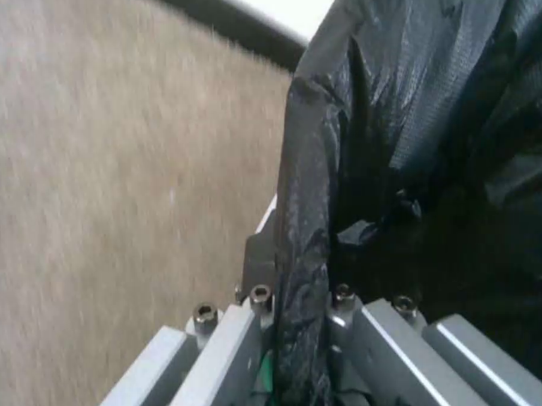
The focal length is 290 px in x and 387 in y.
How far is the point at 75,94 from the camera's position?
374 millimetres

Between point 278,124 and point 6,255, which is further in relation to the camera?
point 278,124

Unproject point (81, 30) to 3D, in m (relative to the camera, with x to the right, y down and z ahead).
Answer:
(-0.268, -0.183, 0.401)

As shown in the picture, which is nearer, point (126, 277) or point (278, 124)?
point (126, 277)

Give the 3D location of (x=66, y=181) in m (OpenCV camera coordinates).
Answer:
(-0.245, -0.019, 0.340)

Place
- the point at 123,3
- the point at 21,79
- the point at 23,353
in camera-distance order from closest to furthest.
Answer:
the point at 23,353, the point at 21,79, the point at 123,3

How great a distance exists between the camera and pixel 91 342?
0.30 metres

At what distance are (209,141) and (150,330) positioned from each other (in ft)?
0.67

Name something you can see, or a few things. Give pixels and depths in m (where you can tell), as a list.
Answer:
- trash bag [409, 105]
- carpet [110, 165]: 0.363 m

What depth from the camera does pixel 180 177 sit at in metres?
0.39

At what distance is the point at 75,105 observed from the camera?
370 mm

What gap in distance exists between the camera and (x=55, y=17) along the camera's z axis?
0.39 meters

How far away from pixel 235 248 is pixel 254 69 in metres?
0.23

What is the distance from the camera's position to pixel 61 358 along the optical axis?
29.0 centimetres

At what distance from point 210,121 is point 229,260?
0.513ft

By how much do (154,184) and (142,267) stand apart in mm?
82

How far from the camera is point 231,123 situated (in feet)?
1.43

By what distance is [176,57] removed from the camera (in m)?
0.44
